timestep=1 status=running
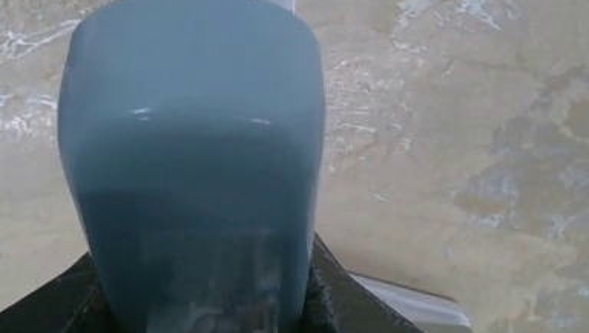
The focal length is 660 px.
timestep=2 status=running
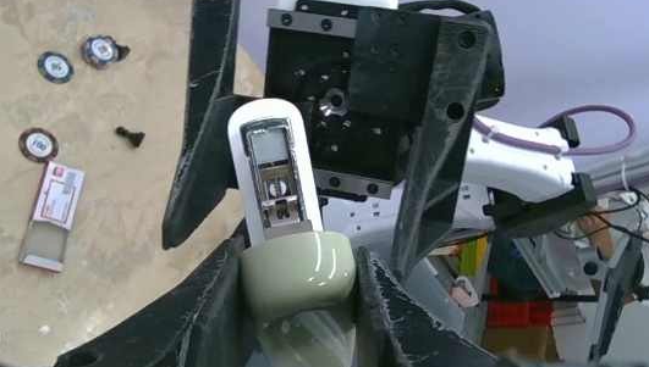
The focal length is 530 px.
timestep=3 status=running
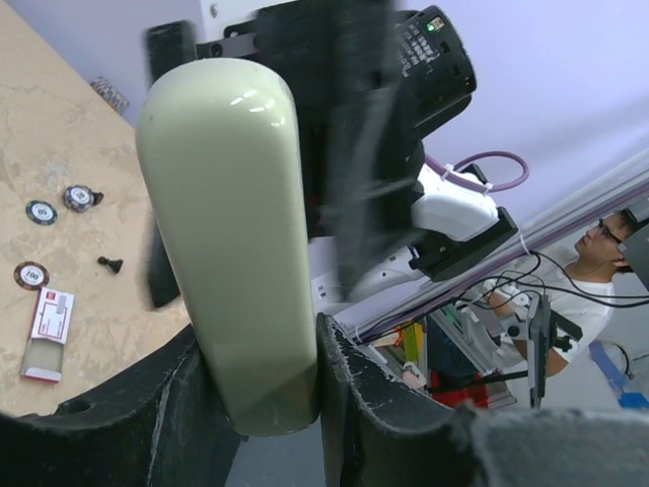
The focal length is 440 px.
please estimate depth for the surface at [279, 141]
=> about 7.3 centimetres
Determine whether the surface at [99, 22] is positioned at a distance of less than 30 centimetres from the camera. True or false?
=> false
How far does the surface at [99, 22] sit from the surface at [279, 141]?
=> about 86.4 centimetres
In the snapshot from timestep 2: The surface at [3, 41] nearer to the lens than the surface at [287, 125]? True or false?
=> false
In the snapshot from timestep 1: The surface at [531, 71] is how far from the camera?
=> about 25.0 centimetres
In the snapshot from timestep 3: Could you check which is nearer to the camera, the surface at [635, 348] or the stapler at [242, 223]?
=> the stapler at [242, 223]
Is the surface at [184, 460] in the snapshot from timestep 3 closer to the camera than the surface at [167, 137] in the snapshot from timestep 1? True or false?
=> false
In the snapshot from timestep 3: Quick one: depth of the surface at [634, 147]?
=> about 76.5 centimetres
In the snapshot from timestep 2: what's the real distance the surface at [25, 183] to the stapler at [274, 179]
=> about 49.6 centimetres
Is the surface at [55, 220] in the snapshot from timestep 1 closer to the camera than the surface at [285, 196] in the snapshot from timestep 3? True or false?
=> false
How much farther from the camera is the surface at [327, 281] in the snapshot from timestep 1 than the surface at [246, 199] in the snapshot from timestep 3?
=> 2.6 centimetres
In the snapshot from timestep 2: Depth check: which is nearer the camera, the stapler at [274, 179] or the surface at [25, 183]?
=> the stapler at [274, 179]
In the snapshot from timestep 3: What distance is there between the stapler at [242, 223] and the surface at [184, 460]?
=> about 5.0 centimetres
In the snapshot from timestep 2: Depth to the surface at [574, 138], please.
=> about 52.3 centimetres
